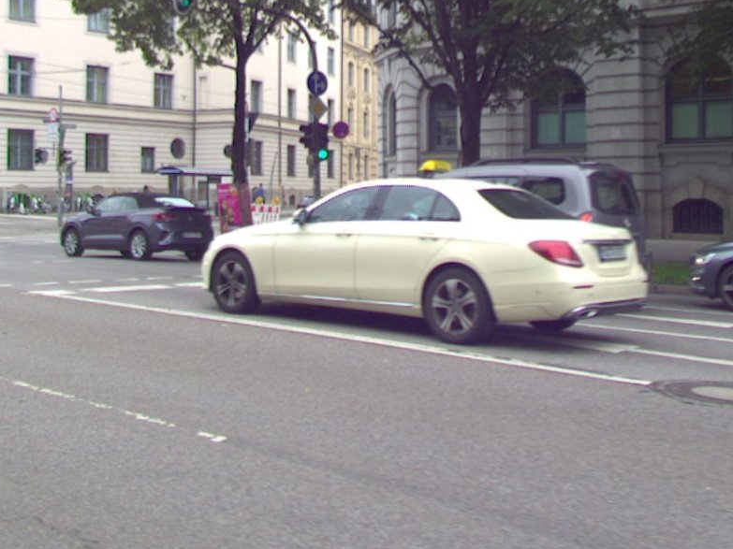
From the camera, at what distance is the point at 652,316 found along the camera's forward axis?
7.50 meters

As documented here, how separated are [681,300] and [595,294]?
2.91 feet

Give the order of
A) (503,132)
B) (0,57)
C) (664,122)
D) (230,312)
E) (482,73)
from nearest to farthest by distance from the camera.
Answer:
1. (230,312)
2. (482,73)
3. (664,122)
4. (503,132)
5. (0,57)

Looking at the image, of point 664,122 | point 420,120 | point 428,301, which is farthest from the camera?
point 420,120

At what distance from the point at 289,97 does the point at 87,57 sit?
1775 centimetres

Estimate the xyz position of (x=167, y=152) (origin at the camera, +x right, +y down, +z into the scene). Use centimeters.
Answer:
(-1293, -767, 5979)

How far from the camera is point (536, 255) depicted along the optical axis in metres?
7.67

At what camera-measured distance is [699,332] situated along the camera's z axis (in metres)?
9.28

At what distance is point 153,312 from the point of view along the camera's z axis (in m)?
10.0

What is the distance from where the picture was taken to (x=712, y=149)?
24.5 m

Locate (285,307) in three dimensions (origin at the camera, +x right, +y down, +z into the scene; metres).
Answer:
(-0.82, 0.31, 9.59)

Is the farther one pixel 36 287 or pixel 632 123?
pixel 632 123

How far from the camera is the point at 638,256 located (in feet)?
24.5

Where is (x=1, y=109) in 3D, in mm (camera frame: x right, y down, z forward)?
(-20347, -8879, 50937)

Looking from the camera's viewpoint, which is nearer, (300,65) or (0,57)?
(0,57)

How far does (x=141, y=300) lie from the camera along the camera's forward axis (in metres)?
11.5

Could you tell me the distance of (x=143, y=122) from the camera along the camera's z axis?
58271mm

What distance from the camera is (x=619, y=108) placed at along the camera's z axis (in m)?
25.8

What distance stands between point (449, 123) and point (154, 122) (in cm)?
2801

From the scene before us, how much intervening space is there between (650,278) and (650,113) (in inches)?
764

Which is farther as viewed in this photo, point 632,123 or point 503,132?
point 503,132

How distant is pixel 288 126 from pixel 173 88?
10398 mm

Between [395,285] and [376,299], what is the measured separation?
263 mm
